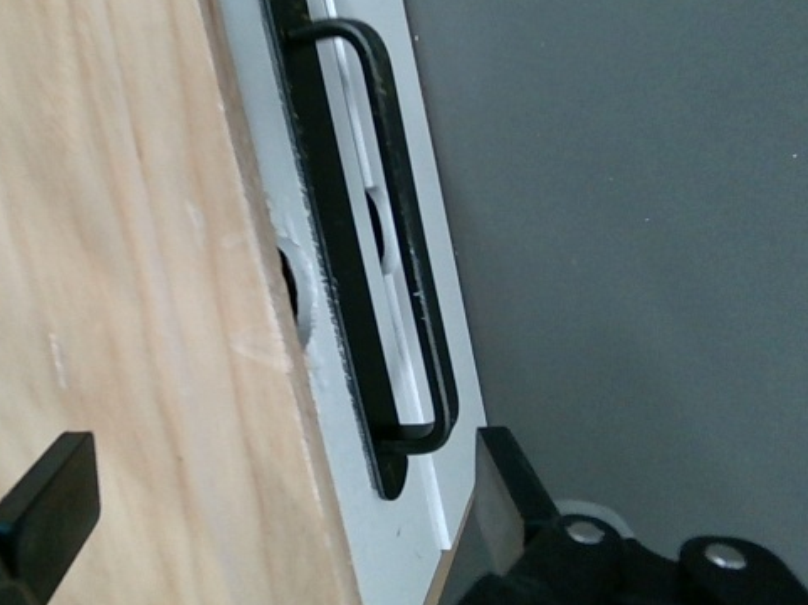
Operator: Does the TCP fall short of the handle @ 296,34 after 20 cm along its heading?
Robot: nope
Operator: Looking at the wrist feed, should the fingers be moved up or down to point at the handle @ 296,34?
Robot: up
